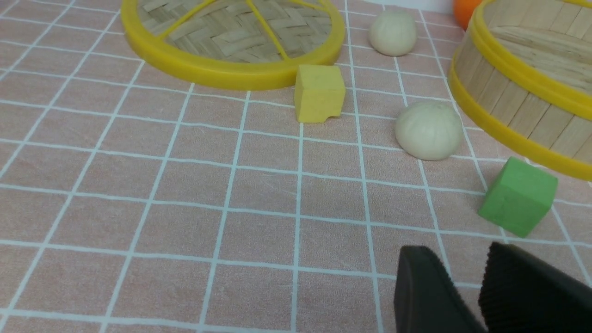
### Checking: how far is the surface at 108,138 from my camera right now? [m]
0.309

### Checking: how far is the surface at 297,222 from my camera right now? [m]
0.279

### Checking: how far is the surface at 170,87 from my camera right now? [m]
0.361

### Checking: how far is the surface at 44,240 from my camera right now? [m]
0.242

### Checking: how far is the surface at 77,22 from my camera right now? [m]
0.411

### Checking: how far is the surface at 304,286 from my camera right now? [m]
0.247

